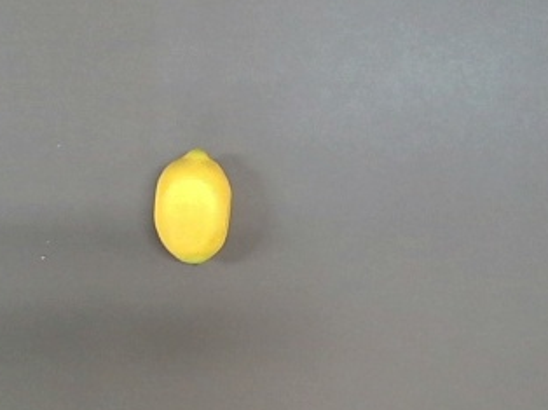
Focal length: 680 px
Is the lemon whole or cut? Whole and uncut.
Tell me how far into the scene the point at (28, 173) sits, measured from the camera. Give it in centimeters. Tell me briefly. About 58 cm.
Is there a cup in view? No, there is no cup in view.
Give the depth of the point at (402, 74) relative to the camera. Give it in centimeters. Tell me briefly. 56 cm from the camera.
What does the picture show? A single yellow lemon rests on a plain grey surface.
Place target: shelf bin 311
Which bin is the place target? Shelf bin 311
What's the depth to the lemon near (191, 206) (centimeters)? Tell me briefly. 53 cm.
In this image, is the point at (96, 321) over 100 cm away from the camera? No
